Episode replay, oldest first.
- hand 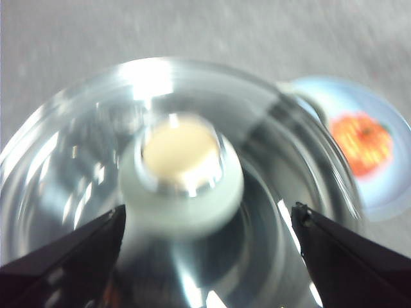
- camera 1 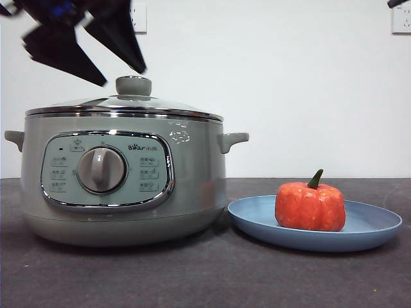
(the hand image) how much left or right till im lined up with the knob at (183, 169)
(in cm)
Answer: left by 1.3
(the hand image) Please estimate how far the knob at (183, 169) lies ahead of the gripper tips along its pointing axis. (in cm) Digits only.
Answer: 1.4
